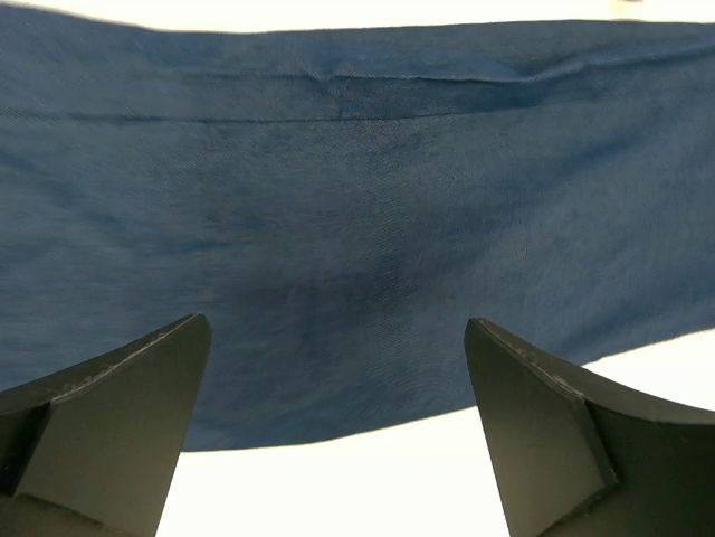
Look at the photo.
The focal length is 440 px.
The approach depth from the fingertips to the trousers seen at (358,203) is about 0.098 m.
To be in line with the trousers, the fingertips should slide 0.008 m right.
